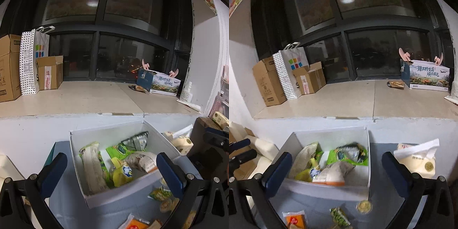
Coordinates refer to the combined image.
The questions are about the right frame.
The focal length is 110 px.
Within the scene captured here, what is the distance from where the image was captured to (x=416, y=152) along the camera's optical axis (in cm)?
20.6

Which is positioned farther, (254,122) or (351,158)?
(254,122)

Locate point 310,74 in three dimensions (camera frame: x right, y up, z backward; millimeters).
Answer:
(-227, 287, -702)

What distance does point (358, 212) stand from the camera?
201mm

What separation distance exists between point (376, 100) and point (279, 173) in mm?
460

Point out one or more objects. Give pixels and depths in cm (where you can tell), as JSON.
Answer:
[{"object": "green packet", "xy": [337, 157], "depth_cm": 37.4}, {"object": "round cookie", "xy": [364, 206], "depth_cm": 20.5}, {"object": "white open box", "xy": [325, 191], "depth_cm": 20.3}, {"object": "dark chip bag", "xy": [353, 149], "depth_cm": 31.5}, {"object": "orange packet", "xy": [294, 220]}, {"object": "white-orange bag", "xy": [332, 174], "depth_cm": 21.7}]

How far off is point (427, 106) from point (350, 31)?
0.73m

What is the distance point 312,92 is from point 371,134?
1.775ft

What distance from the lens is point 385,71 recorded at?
75.7 cm

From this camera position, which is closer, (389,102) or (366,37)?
(389,102)

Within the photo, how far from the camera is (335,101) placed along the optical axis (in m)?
0.55

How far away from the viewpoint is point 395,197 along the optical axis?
21.3 centimetres

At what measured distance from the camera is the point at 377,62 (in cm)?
74.1

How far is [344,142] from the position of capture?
0.38 metres

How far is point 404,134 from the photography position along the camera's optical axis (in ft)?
1.16

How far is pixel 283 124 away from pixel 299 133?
0.22m

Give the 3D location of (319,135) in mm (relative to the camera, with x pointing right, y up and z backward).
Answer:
(-87, -76, -383)

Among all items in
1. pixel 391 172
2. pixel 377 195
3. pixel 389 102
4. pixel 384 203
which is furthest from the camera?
pixel 389 102
